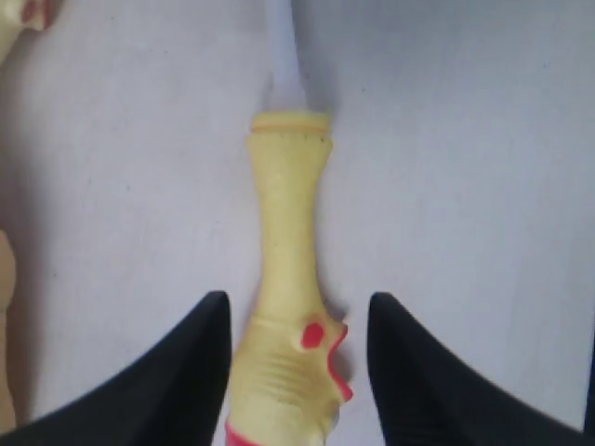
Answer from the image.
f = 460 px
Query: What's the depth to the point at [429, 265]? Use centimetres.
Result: about 22.9 centimetres
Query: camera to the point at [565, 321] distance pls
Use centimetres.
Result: about 23.0 centimetres
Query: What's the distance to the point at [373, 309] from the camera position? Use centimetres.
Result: about 11.0 centimetres
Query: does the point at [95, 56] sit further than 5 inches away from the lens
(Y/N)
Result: Y
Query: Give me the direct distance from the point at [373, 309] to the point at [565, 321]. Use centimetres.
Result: about 16.9 centimetres
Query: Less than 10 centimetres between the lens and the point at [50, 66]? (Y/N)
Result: N
